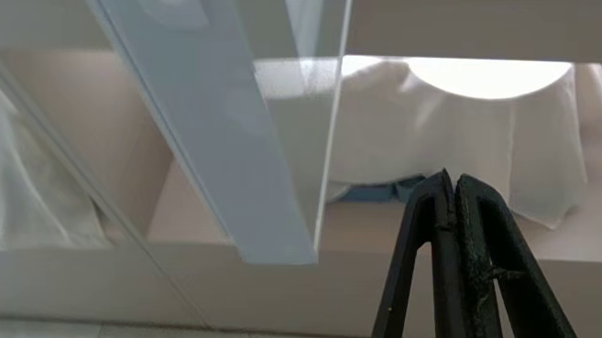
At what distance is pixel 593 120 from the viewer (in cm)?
88.5

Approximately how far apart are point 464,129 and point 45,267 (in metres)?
0.77

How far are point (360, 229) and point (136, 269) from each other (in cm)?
40.7

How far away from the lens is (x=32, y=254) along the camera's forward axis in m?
1.07

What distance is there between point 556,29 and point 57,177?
0.76 metres

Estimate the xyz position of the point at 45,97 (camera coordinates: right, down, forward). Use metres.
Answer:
(-0.285, -0.078, 0.751)

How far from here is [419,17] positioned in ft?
1.69

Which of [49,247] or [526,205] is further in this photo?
[49,247]

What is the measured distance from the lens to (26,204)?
990mm

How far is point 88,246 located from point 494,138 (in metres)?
0.65

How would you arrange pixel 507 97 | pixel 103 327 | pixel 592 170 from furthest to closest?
pixel 103 327, pixel 592 170, pixel 507 97

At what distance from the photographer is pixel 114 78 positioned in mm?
882

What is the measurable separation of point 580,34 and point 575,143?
32.7 cm

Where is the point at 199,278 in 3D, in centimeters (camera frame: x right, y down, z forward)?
(-17.0, 18.9, 105.8)

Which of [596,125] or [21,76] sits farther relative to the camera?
[596,125]

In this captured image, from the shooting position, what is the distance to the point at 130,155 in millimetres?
927

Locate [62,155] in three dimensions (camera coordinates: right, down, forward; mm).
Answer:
(-292, -14, 815)

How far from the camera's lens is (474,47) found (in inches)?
20.70

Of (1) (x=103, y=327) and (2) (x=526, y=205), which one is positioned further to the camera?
(1) (x=103, y=327)

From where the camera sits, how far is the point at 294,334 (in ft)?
4.09

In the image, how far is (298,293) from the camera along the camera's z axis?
1045mm

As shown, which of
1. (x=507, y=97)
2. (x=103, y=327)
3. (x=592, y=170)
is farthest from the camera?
(x=103, y=327)

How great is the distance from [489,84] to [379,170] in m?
0.21
